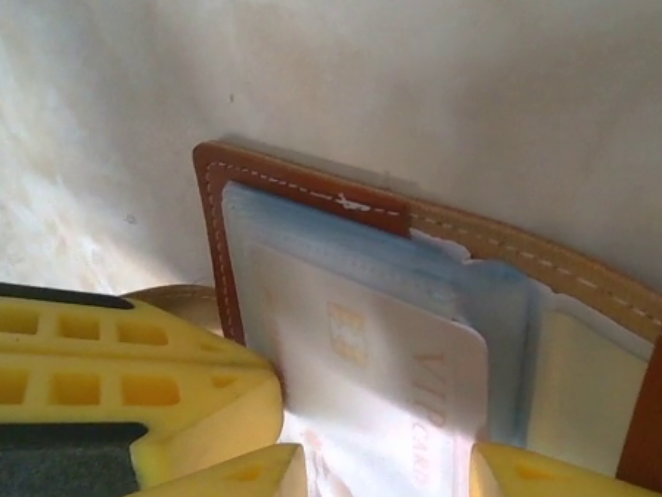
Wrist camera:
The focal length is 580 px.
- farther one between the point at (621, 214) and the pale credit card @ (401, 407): pale credit card @ (401, 407)
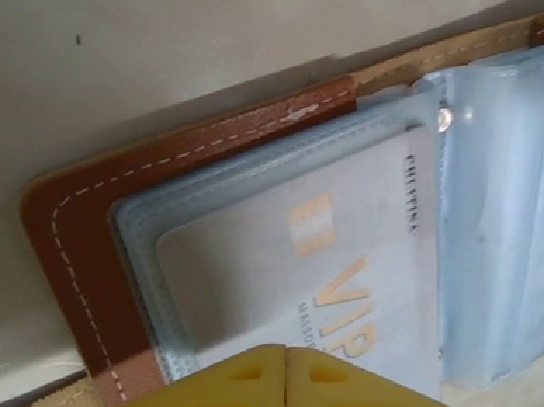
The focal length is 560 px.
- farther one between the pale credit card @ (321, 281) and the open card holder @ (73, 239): pale credit card
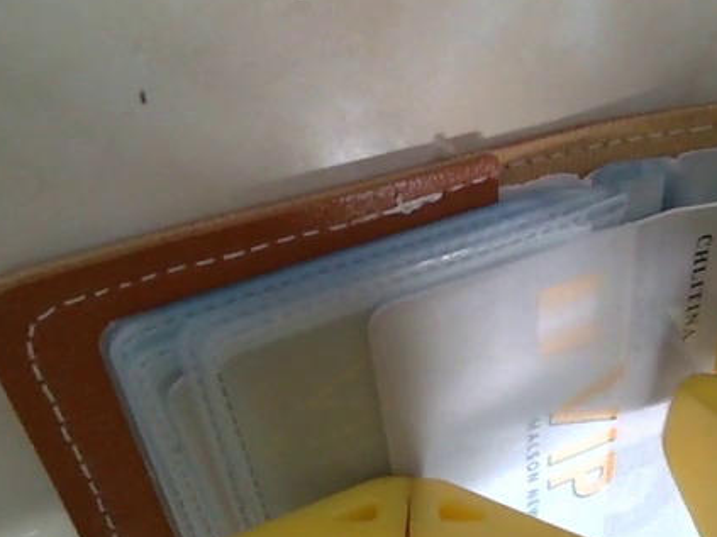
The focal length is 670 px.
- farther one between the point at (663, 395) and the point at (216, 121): point at (663, 395)
